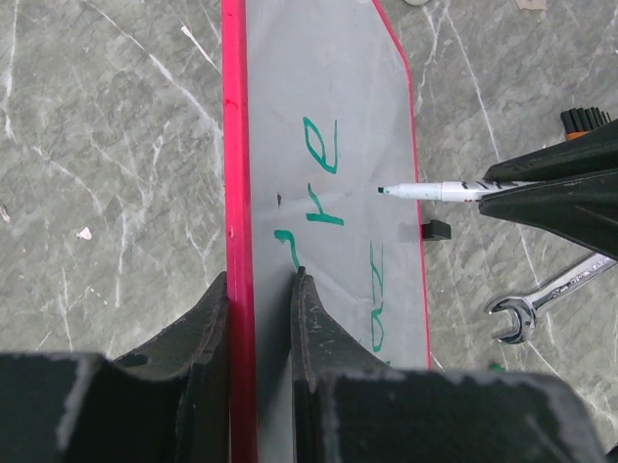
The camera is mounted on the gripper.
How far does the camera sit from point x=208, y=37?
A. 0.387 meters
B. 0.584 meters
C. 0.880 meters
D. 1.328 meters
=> A
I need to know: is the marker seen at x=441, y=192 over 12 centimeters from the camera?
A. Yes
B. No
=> A
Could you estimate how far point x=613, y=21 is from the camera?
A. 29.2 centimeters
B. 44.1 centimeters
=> B
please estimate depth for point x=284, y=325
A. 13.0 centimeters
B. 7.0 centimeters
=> A
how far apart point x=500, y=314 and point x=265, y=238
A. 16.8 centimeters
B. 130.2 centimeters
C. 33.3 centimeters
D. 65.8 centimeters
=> C
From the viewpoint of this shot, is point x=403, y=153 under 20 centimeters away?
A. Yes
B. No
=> B
